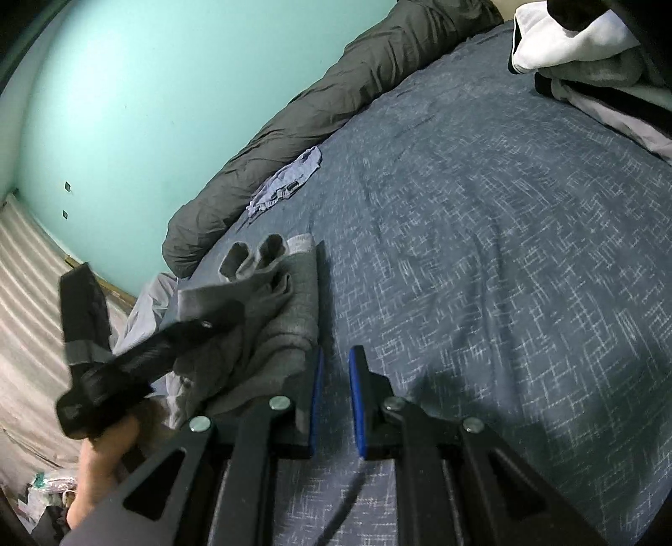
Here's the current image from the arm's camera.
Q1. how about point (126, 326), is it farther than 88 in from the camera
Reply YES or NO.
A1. NO

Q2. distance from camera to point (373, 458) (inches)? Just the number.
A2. 2.6

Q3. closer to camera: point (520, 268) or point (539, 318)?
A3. point (539, 318)

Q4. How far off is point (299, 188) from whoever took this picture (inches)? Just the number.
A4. 24.7

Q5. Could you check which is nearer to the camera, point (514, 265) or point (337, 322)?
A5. point (514, 265)

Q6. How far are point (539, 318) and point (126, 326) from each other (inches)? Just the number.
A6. 74.9

